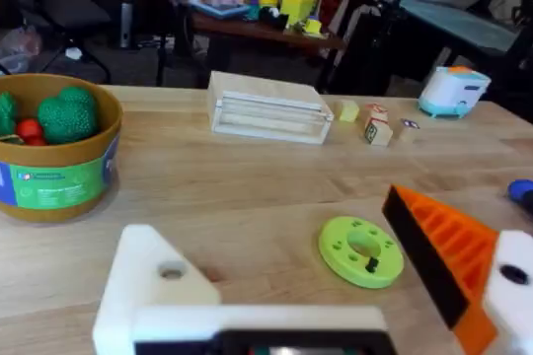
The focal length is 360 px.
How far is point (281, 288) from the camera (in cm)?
34.5
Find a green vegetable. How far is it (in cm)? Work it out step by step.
Position in the image: (66, 116)
Opposite edges: (41, 124), (94, 107)
Size in pixels = √((94 − 41)² + (124 − 107)²) = 56 px
Real size ≈ 5.1 cm
Distance from the camera = focal length × real size ÷ size in pixels = 360 × 5.1 ÷ 56 = 32.8 cm
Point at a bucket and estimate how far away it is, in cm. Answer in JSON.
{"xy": [46, 182], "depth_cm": 30.9}
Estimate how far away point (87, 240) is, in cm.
34.5
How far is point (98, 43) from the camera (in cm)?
305.5
